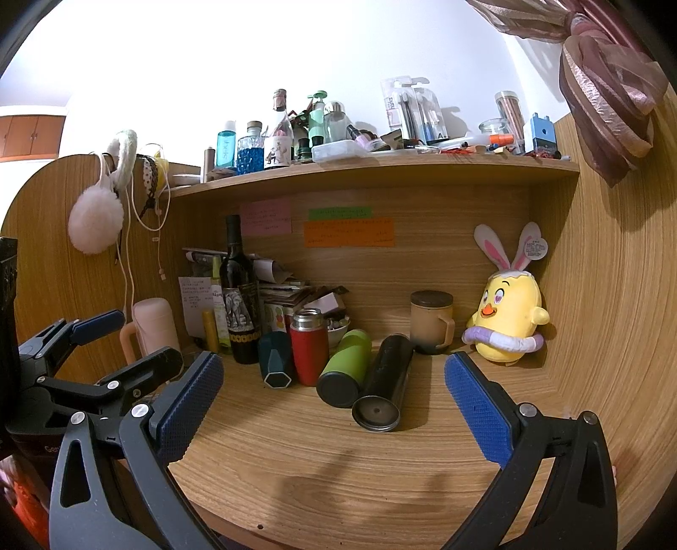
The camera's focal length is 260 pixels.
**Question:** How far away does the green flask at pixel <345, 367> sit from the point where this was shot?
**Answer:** 36.4 cm.

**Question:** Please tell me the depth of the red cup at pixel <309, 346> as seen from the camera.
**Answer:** 40.2 cm.

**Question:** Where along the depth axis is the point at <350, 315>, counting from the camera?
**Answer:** 61.7 cm.

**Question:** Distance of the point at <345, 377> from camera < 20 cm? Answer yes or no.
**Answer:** No.

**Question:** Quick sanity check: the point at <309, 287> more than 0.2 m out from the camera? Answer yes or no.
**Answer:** Yes.

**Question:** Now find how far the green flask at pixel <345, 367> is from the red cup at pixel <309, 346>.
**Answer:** 7.0 cm.

